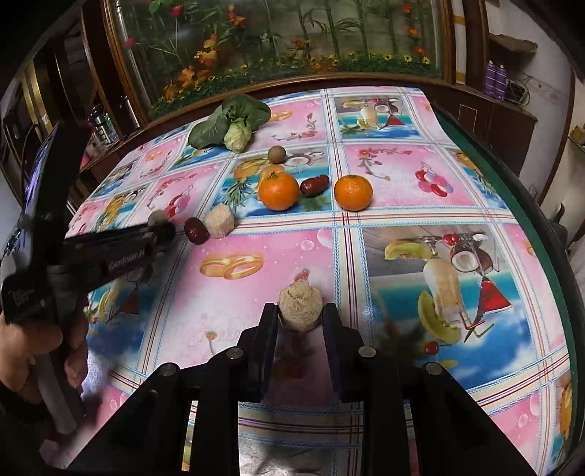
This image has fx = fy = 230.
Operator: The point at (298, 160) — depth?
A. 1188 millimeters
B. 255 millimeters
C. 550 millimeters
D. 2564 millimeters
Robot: B
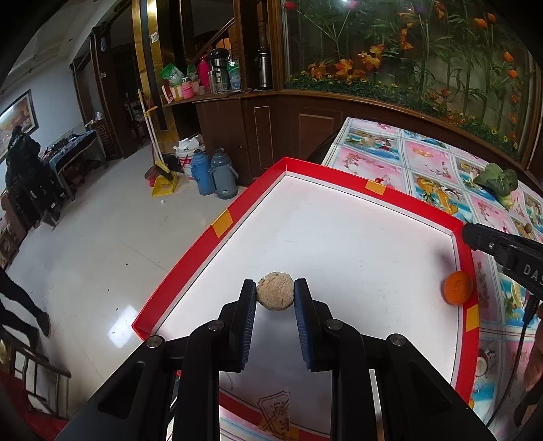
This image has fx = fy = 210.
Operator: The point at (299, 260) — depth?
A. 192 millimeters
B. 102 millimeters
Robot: A
